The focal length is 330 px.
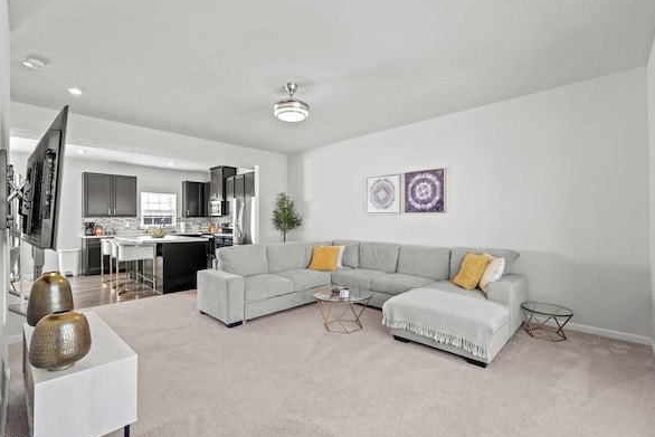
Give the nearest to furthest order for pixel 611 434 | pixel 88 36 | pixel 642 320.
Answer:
1. pixel 611 434
2. pixel 88 36
3. pixel 642 320

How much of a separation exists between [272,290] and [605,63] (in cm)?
401

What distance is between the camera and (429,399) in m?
2.16

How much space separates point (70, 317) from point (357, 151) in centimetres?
449

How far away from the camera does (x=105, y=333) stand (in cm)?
209

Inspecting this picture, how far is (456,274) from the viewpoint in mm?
3928

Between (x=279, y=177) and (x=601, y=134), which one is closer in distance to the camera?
(x=601, y=134)

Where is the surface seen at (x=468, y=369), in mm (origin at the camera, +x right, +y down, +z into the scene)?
(1123, 1196, 2585)

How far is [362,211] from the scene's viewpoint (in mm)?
5347

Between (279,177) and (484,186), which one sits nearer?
(484,186)

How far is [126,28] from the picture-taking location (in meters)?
2.32

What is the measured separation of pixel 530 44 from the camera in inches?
101

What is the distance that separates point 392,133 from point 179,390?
164 inches

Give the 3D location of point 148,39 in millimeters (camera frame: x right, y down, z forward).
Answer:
(-1347, -1345, 2467)

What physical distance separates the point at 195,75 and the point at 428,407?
3317 millimetres

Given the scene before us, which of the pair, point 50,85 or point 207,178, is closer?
point 50,85

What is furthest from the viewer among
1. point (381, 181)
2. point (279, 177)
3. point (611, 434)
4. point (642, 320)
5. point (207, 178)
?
point (207, 178)

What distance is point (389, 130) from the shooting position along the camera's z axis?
499 cm

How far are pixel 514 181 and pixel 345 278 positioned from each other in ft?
7.84

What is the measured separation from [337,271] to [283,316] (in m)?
1.15

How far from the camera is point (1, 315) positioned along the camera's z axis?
200 centimetres

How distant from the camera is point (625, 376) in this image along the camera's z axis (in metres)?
2.43

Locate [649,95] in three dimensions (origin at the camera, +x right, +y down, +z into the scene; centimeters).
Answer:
(283, -108, 282)
